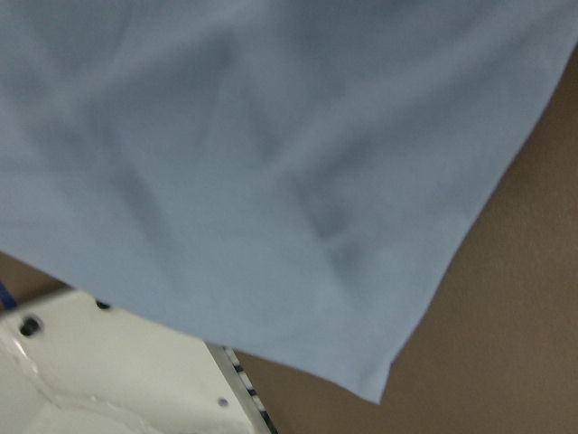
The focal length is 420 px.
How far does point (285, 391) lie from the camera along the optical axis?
0.293 meters

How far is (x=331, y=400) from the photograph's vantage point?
0.939ft

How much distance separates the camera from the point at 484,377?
24.6cm

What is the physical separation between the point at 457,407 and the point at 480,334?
0.053 m

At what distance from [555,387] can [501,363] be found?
0.033 metres

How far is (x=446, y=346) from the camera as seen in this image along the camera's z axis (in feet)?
0.806

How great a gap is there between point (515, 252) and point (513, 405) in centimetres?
9.7

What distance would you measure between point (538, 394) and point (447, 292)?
0.272 feet

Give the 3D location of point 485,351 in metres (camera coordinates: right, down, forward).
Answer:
(0.113, 0.078, 0.241)

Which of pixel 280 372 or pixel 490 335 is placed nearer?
pixel 490 335

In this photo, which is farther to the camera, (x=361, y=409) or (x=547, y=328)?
(x=361, y=409)

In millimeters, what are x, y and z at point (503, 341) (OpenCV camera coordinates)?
(121, 71, 237)

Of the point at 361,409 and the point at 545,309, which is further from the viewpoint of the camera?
the point at 361,409

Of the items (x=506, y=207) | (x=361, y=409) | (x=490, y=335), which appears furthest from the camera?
(x=361, y=409)

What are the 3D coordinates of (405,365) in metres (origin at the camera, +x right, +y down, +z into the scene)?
(0.070, 0.092, 0.256)

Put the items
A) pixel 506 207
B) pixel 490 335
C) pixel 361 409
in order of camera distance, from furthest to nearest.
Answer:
pixel 361 409 → pixel 490 335 → pixel 506 207

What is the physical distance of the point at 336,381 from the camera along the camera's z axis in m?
0.269

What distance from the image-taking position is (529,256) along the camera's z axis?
0.221 m

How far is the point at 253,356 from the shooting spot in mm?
285

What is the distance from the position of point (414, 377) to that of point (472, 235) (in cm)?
9.7

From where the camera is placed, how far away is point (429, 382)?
0.256 m

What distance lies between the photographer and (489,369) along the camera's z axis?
0.800 ft

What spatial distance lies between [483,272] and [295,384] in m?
0.147
